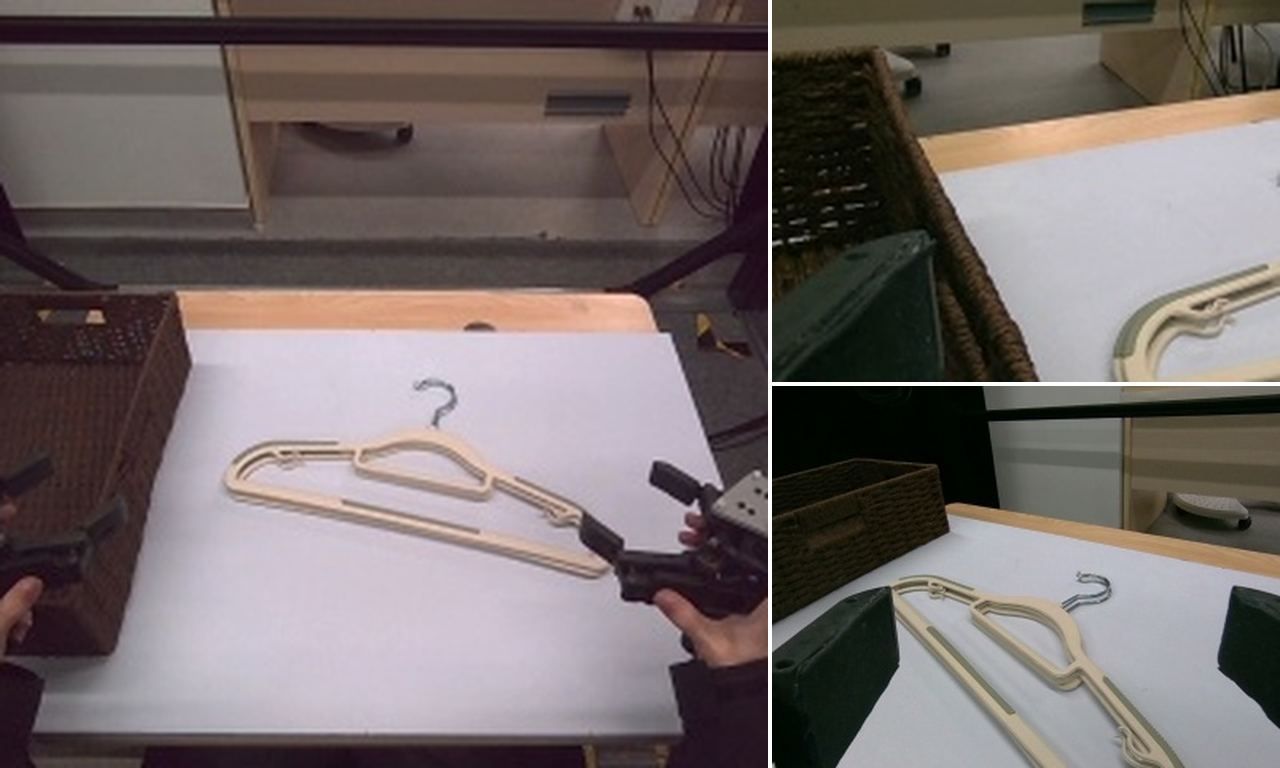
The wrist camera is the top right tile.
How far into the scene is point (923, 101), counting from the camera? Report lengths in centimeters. 200.6 centimeters.
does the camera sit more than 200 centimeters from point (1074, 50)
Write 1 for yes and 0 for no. 1
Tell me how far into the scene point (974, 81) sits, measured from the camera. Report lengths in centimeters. 214.7 centimeters.
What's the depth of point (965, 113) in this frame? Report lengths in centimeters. 195.3 centimeters.
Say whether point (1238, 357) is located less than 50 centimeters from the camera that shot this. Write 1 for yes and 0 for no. 1
